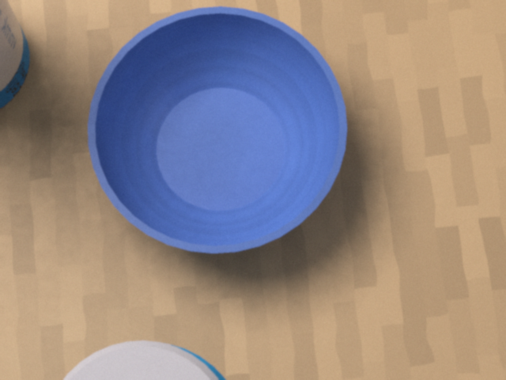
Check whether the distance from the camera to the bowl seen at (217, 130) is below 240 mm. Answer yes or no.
no
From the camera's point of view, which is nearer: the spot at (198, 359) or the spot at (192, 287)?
the spot at (198, 359)
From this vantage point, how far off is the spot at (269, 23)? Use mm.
516 mm
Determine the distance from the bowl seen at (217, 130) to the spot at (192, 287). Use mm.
67 mm
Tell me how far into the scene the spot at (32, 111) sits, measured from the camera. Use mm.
542 mm
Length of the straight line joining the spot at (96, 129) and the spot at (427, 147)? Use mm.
138 mm
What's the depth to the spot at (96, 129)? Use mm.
506 mm
